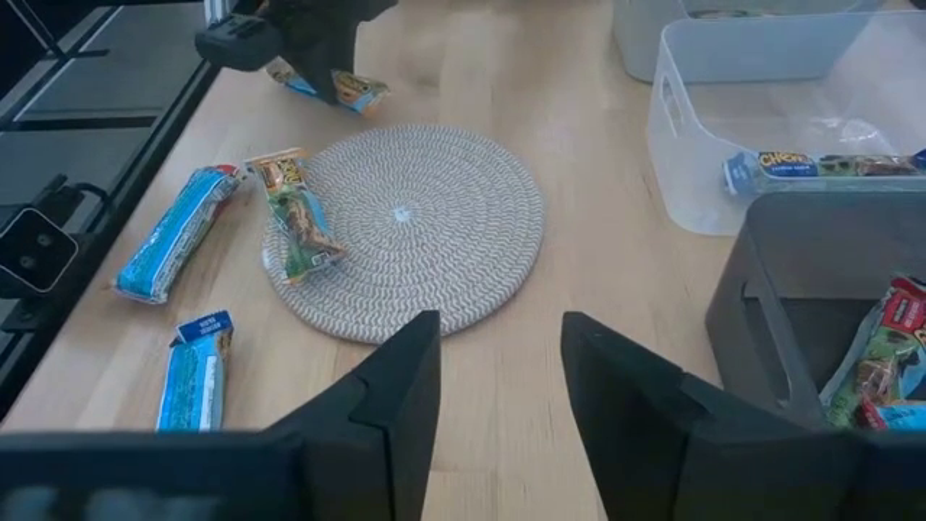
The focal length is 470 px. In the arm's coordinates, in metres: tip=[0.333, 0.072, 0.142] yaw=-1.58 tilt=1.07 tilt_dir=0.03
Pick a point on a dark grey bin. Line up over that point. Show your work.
Dark grey bin: at (825, 243)
Spot straight below the gripper: (508, 503)
Gap right in the image ≈ 0.174 m
Gap up in the image ≈ 0.111 m
Image right, in the arm's axes = (cos(yaw), sin(yaw)) = (cos(-1.58), sin(-1.58)) = (-0.009, -1.000)
Image up, in the arm's axes = (-sin(yaw), cos(yaw)) = (1.000, -0.009)
Move = gap right × image right + gap up × image up = 0.174 × (-0.009, -1.000) + 0.111 × (1.000, -0.009) = (0.109, -0.175) m
New position = tip + move = (0.333, 0.072) + (0.109, -0.175) = (0.442, -0.103) m
Length of the move = √(0.109² + (-0.175)²) = 0.206 m
Lined up already (within 0.02 m)? 0.206 ≥ 0.02, so no
